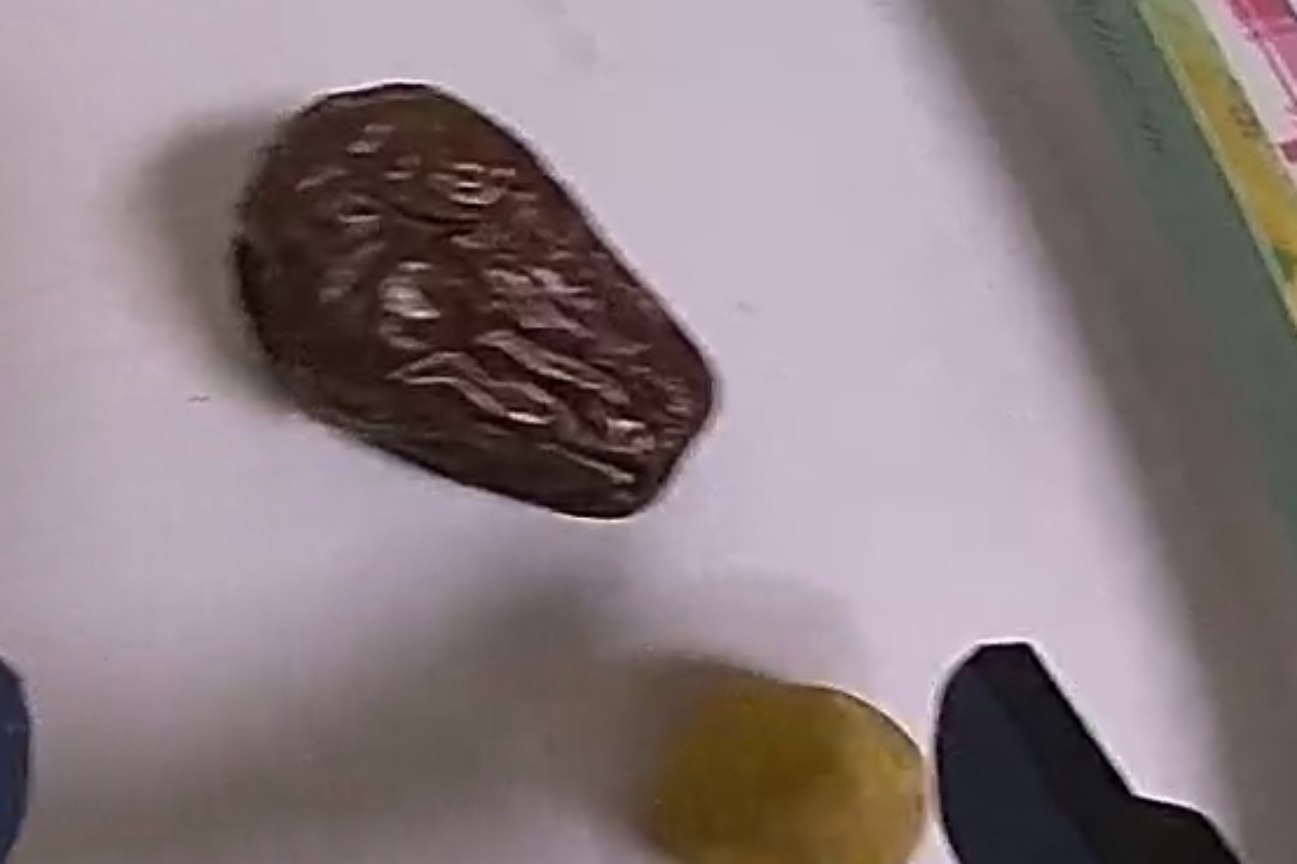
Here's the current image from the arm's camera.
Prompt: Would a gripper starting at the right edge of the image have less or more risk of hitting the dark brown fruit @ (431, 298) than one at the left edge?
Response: less

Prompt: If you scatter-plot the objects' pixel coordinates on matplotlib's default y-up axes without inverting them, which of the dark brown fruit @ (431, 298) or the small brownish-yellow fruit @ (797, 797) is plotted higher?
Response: the small brownish-yellow fruit

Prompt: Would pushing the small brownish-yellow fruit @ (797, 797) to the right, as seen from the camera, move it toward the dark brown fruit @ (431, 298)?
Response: no

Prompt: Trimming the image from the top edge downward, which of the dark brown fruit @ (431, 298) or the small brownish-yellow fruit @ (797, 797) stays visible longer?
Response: the small brownish-yellow fruit

